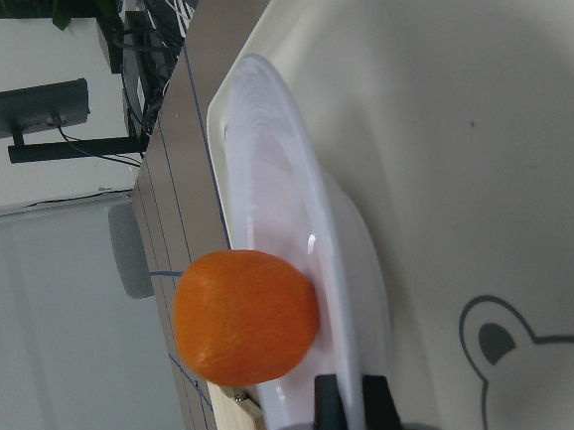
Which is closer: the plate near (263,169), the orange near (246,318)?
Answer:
the orange
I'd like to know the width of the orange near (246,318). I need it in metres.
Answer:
0.061 metres
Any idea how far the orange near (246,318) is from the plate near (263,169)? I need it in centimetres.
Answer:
9.4 centimetres
